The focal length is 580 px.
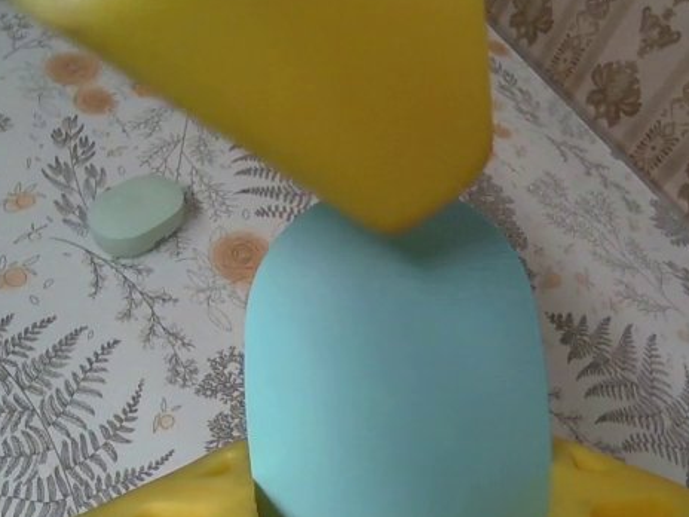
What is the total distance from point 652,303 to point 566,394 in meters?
0.128

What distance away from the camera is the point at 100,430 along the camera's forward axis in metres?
0.307

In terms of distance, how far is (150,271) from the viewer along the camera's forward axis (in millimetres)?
368

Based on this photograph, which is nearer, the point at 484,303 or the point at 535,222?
the point at 484,303

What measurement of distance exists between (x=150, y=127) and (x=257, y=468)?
16.09 inches

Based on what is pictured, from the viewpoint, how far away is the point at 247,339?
0.250 feet

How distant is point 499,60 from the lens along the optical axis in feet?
1.980

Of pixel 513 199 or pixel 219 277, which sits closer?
pixel 219 277

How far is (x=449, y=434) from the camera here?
0.242 ft

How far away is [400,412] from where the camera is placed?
0.243ft

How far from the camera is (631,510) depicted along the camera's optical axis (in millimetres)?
68

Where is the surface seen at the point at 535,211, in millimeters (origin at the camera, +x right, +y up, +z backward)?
(159, 39, -472)

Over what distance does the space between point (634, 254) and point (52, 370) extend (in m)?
0.428

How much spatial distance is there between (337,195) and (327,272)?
0.066ft

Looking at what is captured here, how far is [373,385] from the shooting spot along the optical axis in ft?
0.244

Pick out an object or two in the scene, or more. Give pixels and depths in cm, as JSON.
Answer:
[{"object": "charging case", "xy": [395, 387], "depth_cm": 7.4}, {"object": "table", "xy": [2, 387], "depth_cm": 31.0}]

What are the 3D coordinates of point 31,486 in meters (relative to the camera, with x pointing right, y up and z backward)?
(-0.147, -0.108, -0.286)

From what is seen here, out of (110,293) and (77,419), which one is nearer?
(77,419)
